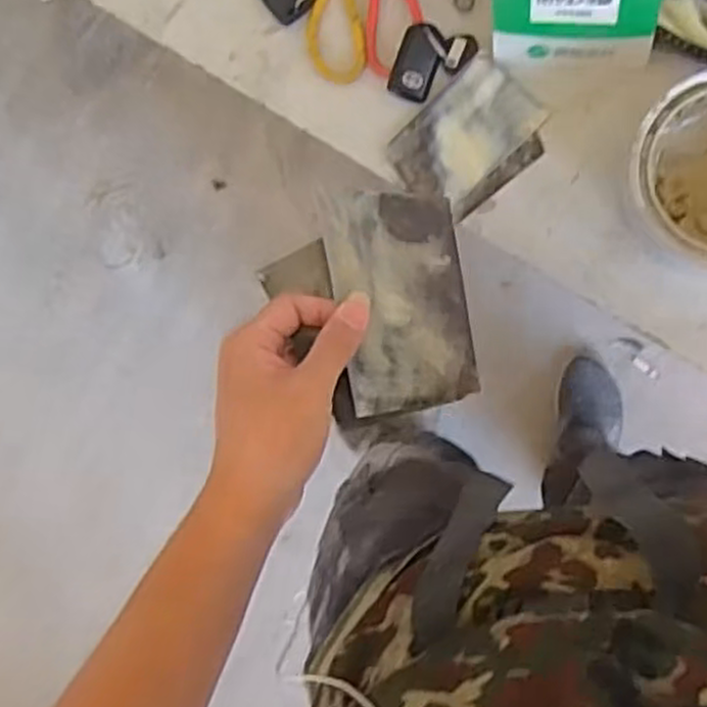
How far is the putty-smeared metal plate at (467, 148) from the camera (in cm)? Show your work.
Edge pixels: (406, 189), (521, 82)
Physical size ≈ 12.2 cm
Apparent size = √((521 - 406)² + (189 - 82)²) = 157 px
Focal length ≈ 810 px
Distance from the camera = focal length · physical size / apparent size = 810 · 12.2 / 157 = 62.9 cm
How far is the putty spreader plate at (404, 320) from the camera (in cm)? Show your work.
Edge pixels: (381, 191), (418, 411)
Physical size ≈ 12.8 cm
Apparent size = √((418 - 381)² + (411 - 191)²) = 223 px
Distance from the camera = focal length · physical size / apparent size = 810 · 12.8 / 223 = 46.5 cm
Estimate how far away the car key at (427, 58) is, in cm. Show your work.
Edge pixels: (432, 23), (404, 100)
Physical size ≈ 6.3 cm
Apparent size = √((432 - 404)² + (100 - 23)²) = 82 px
Distance from the camera = focal length · physical size / apparent size = 810 · 6.3 / 82 = 62.2 cm
